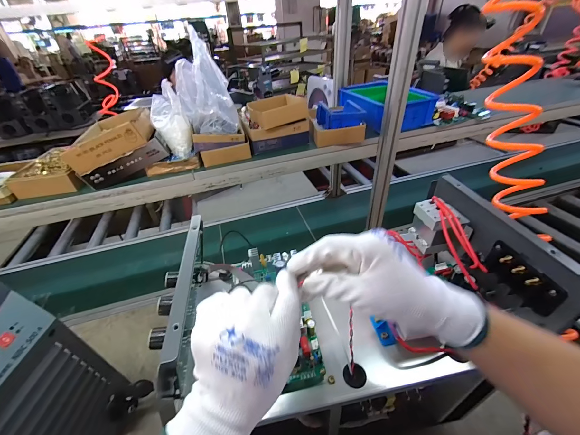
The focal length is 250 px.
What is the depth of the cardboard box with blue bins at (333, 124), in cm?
75.7
